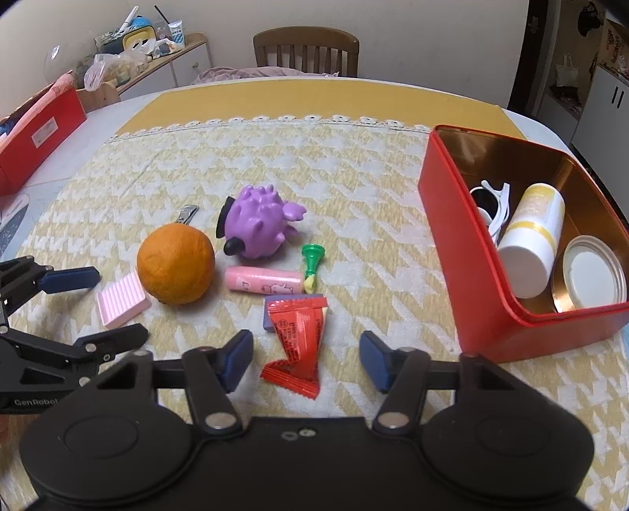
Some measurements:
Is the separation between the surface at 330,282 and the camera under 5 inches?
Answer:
No.
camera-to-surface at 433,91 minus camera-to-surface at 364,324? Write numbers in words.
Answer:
Nine inches.
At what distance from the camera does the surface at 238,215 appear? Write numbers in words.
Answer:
Seven inches.
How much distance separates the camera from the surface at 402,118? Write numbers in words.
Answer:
Thirteen inches.
